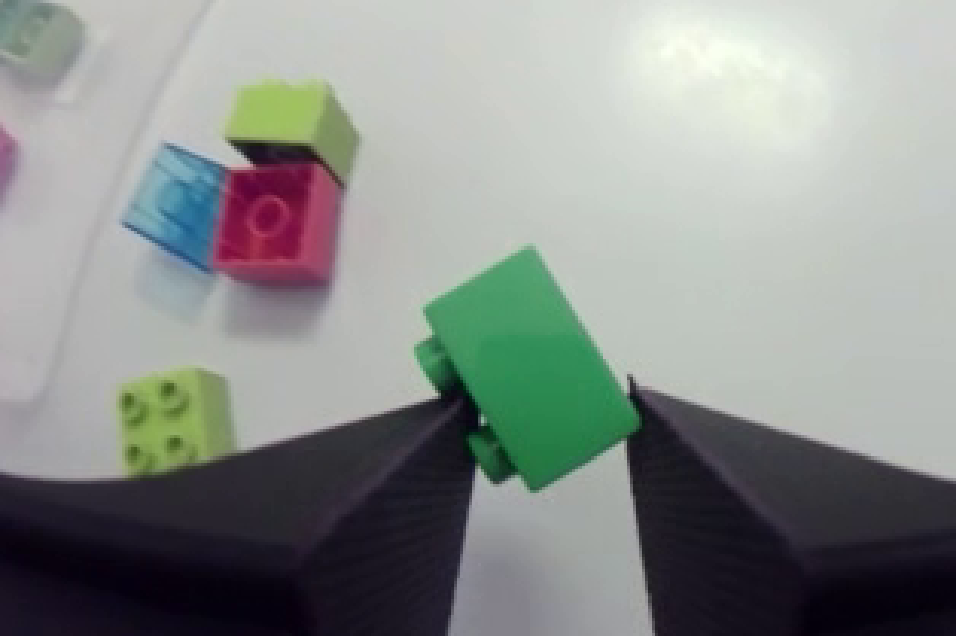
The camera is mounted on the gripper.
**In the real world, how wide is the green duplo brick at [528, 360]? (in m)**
0.018 m

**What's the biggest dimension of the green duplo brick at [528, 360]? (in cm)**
3.0 cm

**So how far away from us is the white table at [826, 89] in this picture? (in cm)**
21.3 cm

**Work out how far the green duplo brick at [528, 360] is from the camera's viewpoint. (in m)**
0.091 m

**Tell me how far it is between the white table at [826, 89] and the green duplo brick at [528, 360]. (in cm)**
16.6 cm

